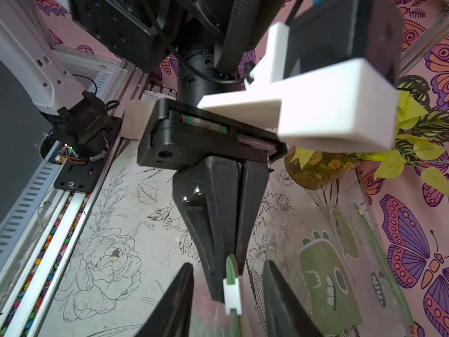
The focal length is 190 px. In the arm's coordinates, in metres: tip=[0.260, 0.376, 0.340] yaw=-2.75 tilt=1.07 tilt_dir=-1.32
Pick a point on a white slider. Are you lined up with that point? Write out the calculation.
White slider: at (232, 294)
Spot straight below the gripper: (224, 275)
Error right in the picture ≈ 0.003 m
Error up in the picture ≈ -0.008 m
Picture right, in the arm's axes = (cos(yaw), sin(yaw)) = (cos(-2.75), sin(-2.75)) = (-0.924, -0.382)
Picture up, in the arm's axes = (-sin(yaw), cos(yaw)) = (0.382, -0.924)
Move = error right × picture right + error up × picture up = 0.003 × (-0.924, -0.382) + (-0.008) × (0.382, -0.924) = (-0.006, 0.006) m
New position = tip + move = (0.260, 0.376) + (-0.006, 0.006) = (0.254, 0.382) m
Length of the move = √((-0.006)² + 0.006²) = 0.008 m
Lined up (within 0.02 m)? 0.008 < 0.02, so yes
